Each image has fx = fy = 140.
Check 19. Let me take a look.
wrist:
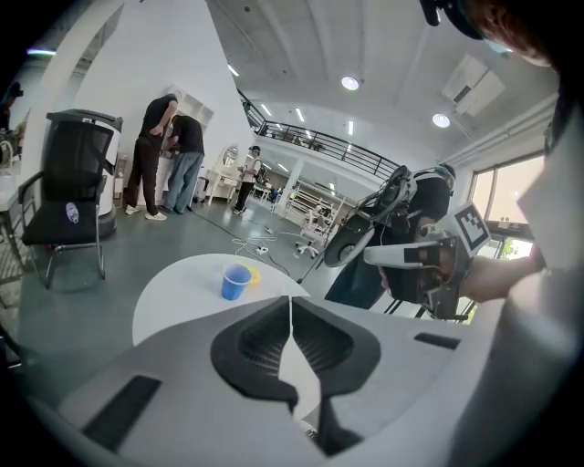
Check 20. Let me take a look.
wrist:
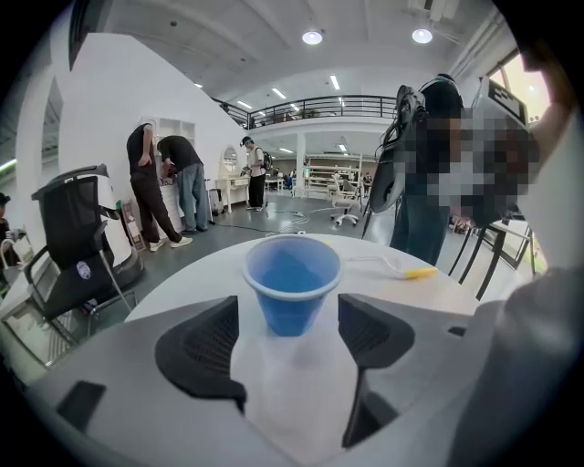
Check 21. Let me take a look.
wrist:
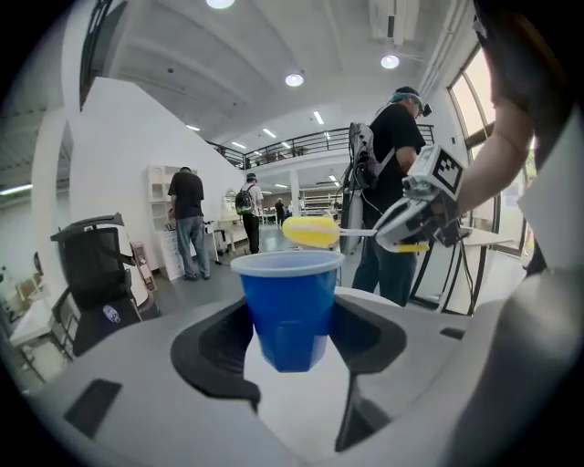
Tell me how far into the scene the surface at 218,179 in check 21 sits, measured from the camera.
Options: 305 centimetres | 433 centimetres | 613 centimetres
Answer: 305 centimetres
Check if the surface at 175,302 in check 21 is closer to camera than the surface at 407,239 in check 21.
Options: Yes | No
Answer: No
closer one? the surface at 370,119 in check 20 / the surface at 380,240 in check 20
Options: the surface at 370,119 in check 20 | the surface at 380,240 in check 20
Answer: the surface at 380,240 in check 20
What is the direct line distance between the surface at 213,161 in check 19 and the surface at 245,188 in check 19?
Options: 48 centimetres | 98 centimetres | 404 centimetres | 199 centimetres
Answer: 98 centimetres
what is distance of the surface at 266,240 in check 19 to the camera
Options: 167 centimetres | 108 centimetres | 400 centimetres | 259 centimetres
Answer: 259 centimetres
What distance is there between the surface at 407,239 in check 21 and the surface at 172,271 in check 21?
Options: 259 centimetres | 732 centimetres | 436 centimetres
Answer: 259 centimetres
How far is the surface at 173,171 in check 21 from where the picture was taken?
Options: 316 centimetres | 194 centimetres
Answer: 194 centimetres
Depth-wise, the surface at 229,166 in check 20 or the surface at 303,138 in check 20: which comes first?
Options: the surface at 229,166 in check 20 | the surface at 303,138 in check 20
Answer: the surface at 229,166 in check 20
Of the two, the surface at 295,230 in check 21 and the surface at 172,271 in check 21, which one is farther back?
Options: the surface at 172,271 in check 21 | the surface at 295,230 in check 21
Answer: the surface at 172,271 in check 21
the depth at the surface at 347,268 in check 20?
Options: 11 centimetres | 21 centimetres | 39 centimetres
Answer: 21 centimetres
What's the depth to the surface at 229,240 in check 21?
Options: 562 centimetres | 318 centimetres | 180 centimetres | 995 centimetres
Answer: 318 centimetres
